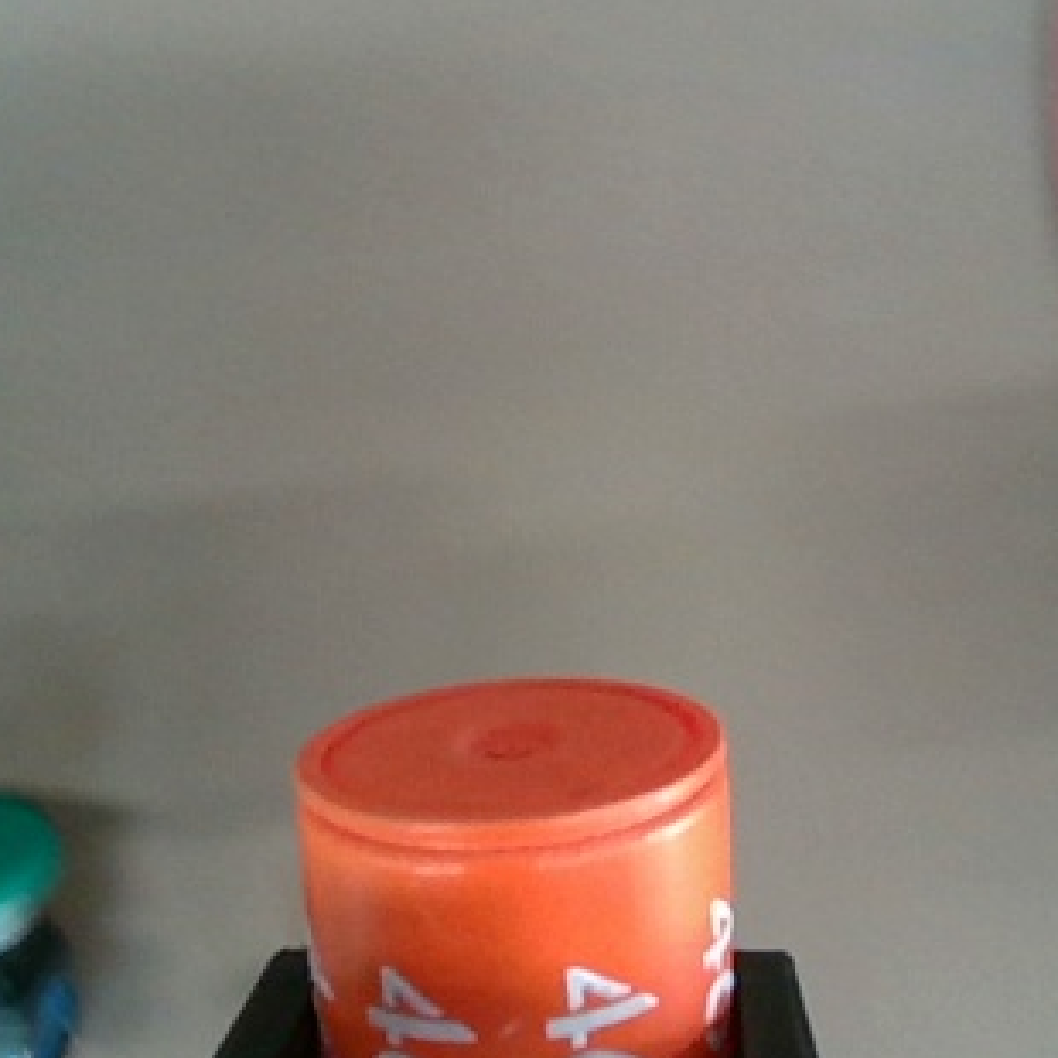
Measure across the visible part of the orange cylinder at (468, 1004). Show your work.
Real size ≈ 4.2 cm
Edge pixels: (317, 1008), (727, 998)
Apparent size = sqrt((727 - 317)^2 + (1008 - 998)^2) = 410 px
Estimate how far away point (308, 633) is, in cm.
29.5
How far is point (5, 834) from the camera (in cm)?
29.8
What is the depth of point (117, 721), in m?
0.303
